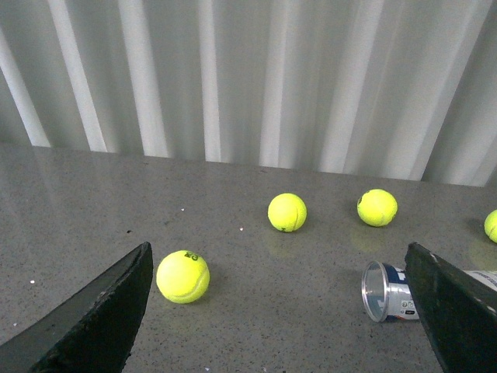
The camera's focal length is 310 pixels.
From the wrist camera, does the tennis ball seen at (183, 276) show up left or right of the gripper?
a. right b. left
b.
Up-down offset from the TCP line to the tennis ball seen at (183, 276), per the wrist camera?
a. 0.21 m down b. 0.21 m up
a.
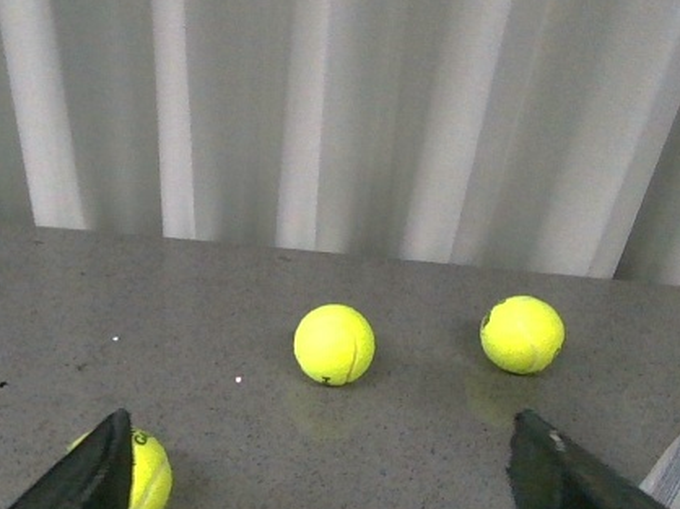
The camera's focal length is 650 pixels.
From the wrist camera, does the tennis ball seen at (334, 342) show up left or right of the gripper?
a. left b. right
b.
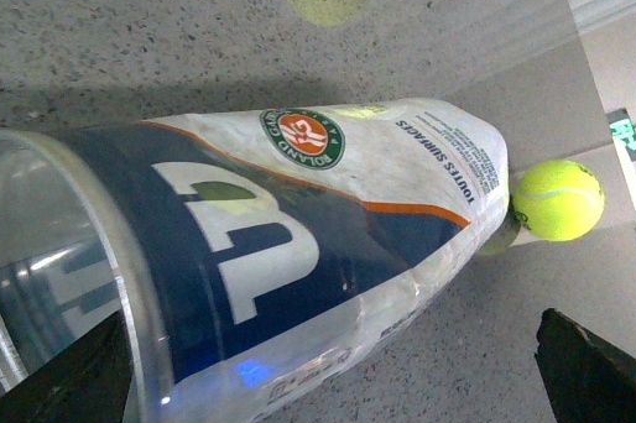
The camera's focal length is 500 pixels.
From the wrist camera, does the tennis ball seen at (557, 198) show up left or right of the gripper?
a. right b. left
a.
